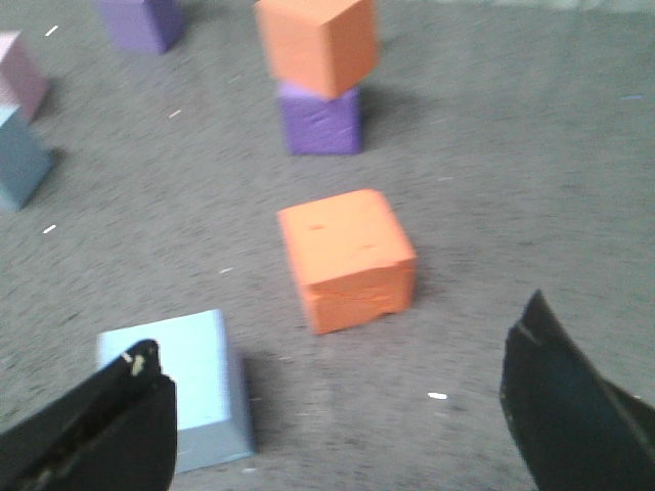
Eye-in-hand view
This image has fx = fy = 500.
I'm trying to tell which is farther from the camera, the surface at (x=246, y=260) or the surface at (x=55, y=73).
surface at (x=55, y=73)
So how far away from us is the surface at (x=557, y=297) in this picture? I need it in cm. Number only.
33.1
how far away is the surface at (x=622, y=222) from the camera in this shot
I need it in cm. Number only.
36.9
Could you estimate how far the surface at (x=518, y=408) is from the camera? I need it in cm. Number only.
10.7
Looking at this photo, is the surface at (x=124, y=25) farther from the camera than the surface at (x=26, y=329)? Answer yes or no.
Yes.
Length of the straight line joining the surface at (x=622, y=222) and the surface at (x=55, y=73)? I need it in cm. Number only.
54.9
